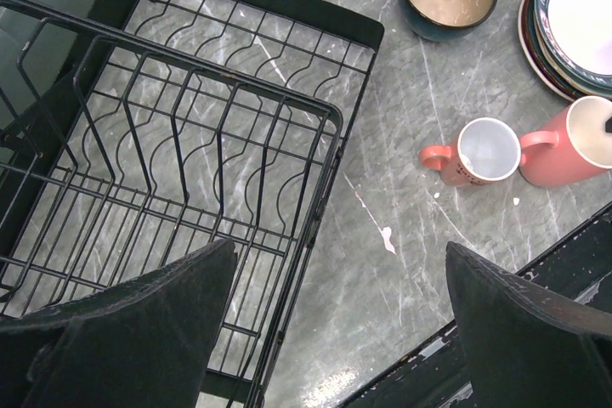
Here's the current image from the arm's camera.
Say right or left: where is the mug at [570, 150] relative to the gripper jaws in the photo?
Right.
Getting the small bowl at [443, 20] to the mug means moving it which way on screen, right or left?
Right.
Given the mug, is the small bowl at [443, 20] down or up from it in the picture?
Up.
